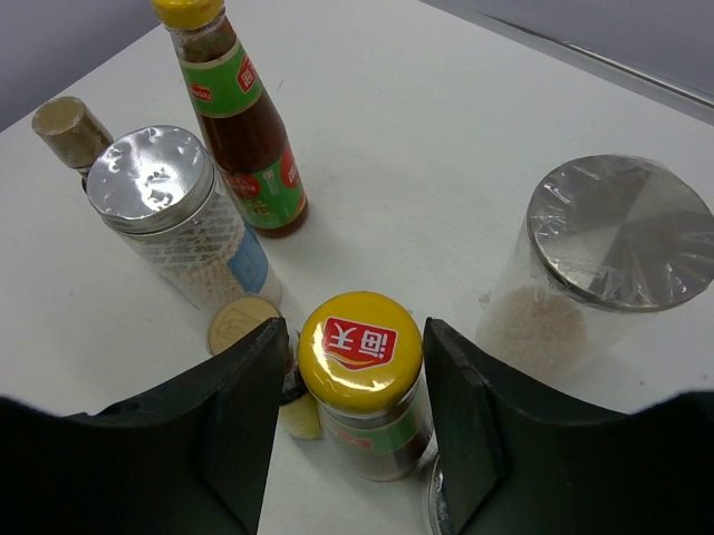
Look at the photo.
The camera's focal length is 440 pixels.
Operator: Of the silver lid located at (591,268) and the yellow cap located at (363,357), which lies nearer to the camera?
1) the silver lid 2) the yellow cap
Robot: 2) the yellow cap
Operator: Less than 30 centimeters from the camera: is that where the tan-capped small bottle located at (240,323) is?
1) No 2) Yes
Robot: 2) Yes
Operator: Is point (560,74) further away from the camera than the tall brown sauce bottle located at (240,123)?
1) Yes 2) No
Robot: 1) Yes
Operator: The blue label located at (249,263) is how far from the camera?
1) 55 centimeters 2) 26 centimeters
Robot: 2) 26 centimeters
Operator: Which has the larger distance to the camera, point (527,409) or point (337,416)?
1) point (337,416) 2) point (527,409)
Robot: 1) point (337,416)
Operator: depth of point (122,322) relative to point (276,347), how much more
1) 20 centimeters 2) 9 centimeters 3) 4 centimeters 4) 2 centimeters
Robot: 1) 20 centimeters
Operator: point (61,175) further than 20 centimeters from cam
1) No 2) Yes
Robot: 2) Yes
